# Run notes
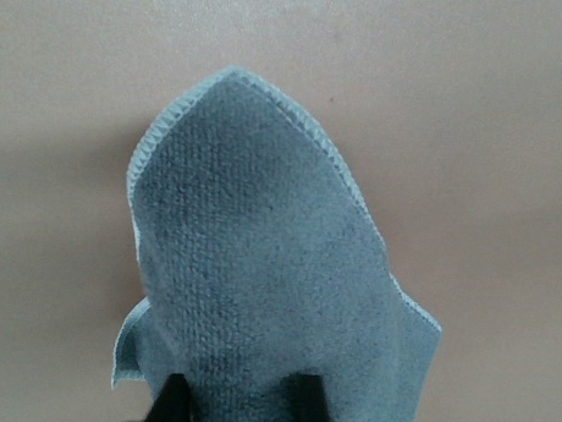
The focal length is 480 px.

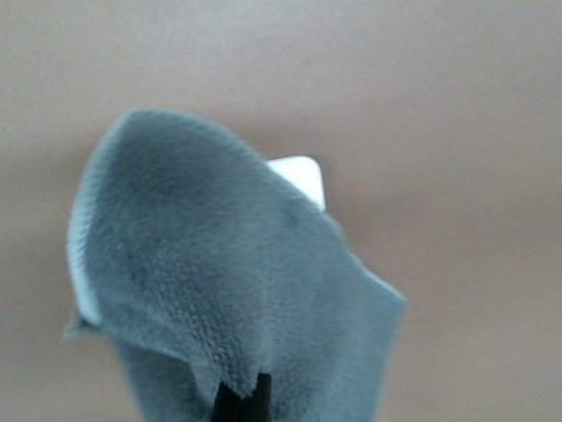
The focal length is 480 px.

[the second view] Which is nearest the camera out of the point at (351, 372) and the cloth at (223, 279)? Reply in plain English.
Looks like the cloth at (223, 279).
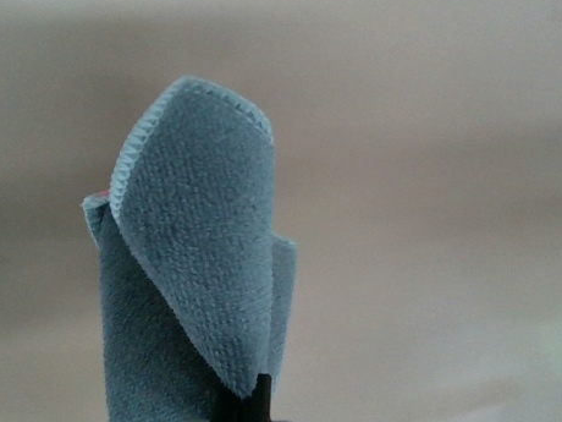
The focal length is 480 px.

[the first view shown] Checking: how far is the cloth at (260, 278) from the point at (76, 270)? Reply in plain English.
~16.7 cm
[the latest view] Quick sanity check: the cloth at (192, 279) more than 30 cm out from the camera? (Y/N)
N
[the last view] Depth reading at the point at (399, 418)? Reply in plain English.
64.2 cm or so.
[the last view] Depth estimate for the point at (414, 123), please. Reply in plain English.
The camera is 43.4 cm from the point at (414, 123).
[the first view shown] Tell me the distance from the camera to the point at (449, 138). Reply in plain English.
Its depth is about 27.3 cm.
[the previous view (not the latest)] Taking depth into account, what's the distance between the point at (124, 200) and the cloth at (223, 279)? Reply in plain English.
That's roughly 3.9 cm.
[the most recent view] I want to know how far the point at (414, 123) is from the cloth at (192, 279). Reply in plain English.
It's about 34.2 cm.
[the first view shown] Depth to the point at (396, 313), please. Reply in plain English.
It's 19.3 cm away.
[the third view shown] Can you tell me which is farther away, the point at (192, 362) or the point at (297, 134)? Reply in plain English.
The point at (297, 134) is further away.
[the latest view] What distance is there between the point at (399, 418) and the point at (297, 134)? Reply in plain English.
Looks like 44.9 cm.
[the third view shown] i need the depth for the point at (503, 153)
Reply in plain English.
Around 48.1 cm.
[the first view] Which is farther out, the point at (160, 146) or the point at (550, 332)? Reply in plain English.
The point at (550, 332), by depth.
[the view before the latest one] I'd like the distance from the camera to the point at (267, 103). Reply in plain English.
Approximately 27.4 cm.
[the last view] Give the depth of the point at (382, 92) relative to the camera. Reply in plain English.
It's 41.0 cm away.
